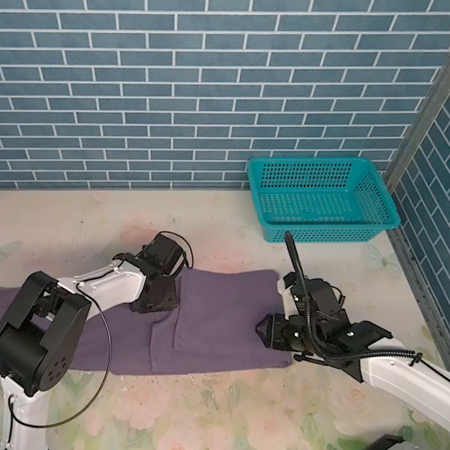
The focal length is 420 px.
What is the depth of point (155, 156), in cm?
118.0
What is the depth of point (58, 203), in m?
1.212
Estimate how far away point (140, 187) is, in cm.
127.2
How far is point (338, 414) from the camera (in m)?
0.844
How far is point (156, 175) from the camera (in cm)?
123.7
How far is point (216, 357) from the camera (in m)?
0.892
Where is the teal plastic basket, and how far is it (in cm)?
(334, 199), 122.5 cm
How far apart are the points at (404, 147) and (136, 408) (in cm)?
95.9
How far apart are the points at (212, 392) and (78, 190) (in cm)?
70.3
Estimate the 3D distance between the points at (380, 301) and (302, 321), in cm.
43.8
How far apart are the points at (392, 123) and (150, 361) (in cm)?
85.5
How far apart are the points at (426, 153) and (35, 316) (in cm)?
104.1
